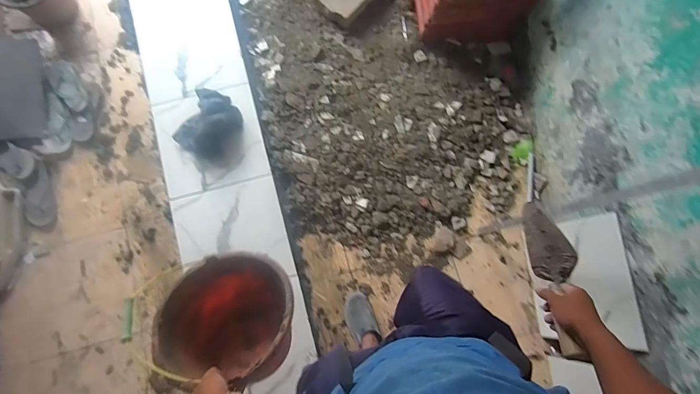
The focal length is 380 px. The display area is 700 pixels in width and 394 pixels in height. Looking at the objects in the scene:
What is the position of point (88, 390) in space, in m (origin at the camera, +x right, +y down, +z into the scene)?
(-0.965, 0.715, 1.411)

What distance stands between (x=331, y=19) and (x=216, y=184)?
865 millimetres

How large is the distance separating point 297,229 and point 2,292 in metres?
1.120

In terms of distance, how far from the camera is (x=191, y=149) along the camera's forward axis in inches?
59.33

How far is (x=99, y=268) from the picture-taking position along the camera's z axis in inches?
58.87

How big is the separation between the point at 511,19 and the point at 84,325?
2093 mm

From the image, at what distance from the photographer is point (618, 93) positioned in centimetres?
112.7

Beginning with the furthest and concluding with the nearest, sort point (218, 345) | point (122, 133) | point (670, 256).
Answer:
point (122, 133) > point (670, 256) > point (218, 345)

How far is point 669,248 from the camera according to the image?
1.003 meters

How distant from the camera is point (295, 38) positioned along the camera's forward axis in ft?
5.543

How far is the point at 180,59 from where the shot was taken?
1.601 metres

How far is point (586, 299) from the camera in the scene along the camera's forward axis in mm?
667

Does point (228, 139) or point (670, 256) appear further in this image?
point (228, 139)

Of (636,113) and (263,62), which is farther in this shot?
(263,62)

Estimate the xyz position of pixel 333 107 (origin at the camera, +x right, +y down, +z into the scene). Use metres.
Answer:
(-0.068, -0.378, 1.612)

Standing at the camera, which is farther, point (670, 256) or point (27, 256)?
point (27, 256)

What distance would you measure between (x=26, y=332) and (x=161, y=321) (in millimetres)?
1101

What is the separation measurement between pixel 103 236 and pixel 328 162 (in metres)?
0.940

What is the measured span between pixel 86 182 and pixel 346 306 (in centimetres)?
116.3

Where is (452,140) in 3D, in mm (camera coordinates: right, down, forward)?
(430, -237, 1602)

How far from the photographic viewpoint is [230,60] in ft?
5.342

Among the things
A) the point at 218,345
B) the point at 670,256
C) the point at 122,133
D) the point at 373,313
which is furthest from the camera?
the point at 122,133

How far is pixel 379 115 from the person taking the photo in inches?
63.27
